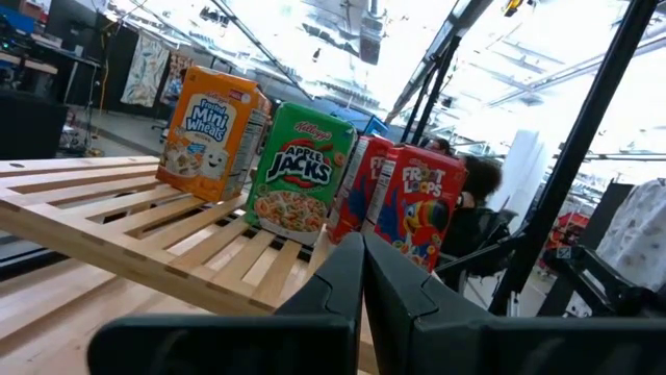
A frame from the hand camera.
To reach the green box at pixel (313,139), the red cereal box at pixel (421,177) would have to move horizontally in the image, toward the left.
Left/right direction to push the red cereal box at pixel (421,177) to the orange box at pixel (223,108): left.
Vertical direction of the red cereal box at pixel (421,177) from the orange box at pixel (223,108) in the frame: down
